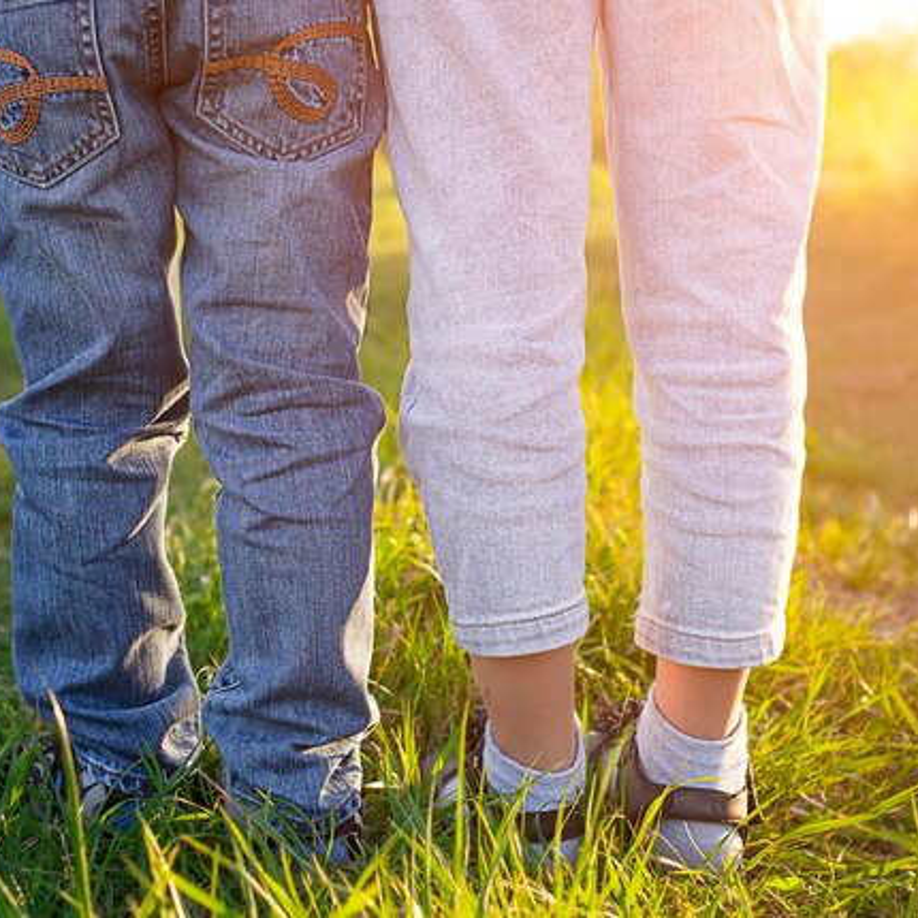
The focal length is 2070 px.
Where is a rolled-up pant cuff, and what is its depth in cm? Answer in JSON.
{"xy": [709, 645], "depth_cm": 136.0}
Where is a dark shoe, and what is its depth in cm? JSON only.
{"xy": [650, 793], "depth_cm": 142.0}
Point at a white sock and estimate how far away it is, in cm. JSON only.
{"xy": [692, 773], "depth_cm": 140.6}
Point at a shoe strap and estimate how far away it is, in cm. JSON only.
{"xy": [684, 797], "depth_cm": 139.6}
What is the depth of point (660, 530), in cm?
137.3
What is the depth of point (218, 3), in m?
1.24
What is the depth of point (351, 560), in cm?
131.4
